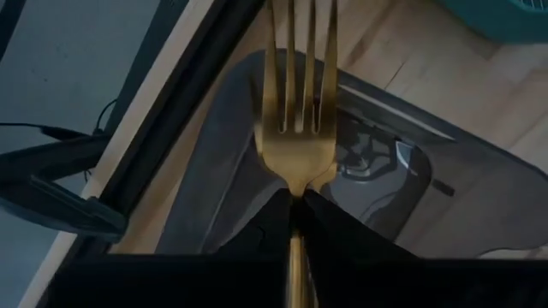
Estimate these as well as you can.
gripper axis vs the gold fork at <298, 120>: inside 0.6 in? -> nope
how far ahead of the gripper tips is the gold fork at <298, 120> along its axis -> ~0.007 m
